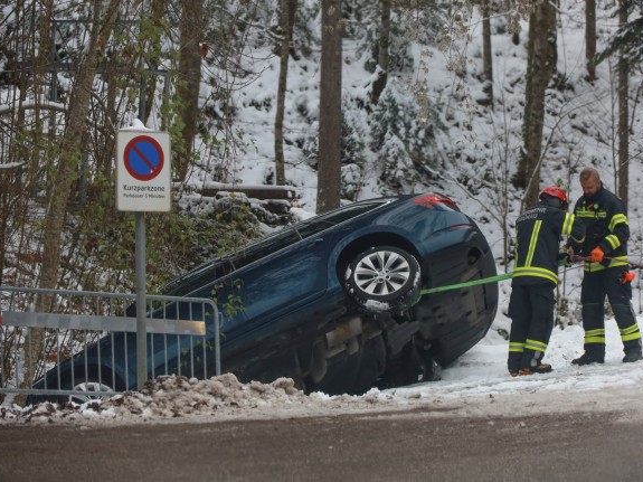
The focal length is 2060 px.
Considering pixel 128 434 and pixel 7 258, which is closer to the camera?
pixel 128 434

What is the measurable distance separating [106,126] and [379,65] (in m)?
30.5

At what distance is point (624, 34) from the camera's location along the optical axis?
3656 cm

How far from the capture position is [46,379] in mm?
18473

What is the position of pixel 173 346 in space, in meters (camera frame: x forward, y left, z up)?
(18.67, 1.34, -0.95)

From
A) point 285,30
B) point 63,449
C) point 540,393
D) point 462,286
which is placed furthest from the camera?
point 285,30

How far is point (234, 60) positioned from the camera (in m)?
24.4

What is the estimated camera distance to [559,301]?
32.1 metres

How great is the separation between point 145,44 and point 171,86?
1.97 ft

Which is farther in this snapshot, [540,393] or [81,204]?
[81,204]

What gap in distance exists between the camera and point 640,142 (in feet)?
169

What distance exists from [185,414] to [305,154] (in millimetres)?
34791

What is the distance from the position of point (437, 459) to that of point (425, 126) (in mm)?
33937

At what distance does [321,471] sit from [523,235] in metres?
9.50

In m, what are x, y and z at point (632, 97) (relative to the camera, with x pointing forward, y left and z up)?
(54.29, -8.19, 3.77)

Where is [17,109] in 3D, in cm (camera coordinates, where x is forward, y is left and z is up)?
(1978, 292, 127)

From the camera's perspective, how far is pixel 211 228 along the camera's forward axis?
22354mm

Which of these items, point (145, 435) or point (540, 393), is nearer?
point (145, 435)

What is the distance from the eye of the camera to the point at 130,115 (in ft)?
72.1

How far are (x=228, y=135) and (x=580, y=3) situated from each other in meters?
43.5

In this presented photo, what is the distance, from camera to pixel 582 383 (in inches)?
659

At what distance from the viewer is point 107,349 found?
18.6m

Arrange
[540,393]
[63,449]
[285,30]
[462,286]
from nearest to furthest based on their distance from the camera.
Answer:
[63,449]
[540,393]
[462,286]
[285,30]
